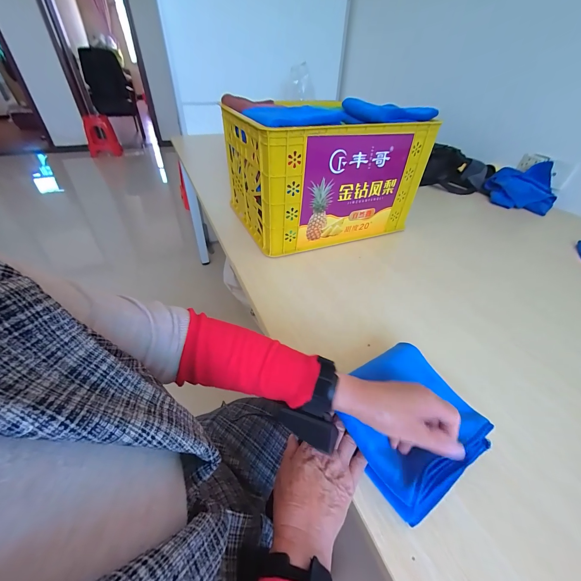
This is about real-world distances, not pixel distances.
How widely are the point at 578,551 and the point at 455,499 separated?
128 mm

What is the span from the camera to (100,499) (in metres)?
0.152

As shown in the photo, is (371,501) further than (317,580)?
Yes

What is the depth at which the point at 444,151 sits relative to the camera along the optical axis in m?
1.429

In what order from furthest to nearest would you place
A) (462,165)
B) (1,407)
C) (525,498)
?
1. (462,165)
2. (525,498)
3. (1,407)

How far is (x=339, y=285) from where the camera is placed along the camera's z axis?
2.060ft

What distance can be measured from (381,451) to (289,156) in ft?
1.766

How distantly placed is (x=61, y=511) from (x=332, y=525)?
0.246 metres

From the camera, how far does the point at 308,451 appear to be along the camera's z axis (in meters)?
0.323

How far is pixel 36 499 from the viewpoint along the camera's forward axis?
0.429ft

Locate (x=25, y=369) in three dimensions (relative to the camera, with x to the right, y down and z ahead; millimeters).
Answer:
(-142, 42, 145)

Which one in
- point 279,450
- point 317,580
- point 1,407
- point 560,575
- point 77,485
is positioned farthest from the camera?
point 279,450

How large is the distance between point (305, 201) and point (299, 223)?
5.4 cm

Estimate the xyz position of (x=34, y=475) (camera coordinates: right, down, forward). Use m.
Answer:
(-0.128, 0.092, 0.135)

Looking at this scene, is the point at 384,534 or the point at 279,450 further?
the point at 279,450

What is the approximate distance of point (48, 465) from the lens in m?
0.141

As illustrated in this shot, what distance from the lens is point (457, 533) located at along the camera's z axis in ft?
0.954

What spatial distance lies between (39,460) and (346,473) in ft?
0.927

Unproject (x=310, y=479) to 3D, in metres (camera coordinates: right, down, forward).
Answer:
(0.022, 0.206, 0.296)

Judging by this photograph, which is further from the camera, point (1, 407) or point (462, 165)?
point (462, 165)

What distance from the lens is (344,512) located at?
286 millimetres

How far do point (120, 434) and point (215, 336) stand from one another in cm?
17.2

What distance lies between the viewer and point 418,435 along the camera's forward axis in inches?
10.87
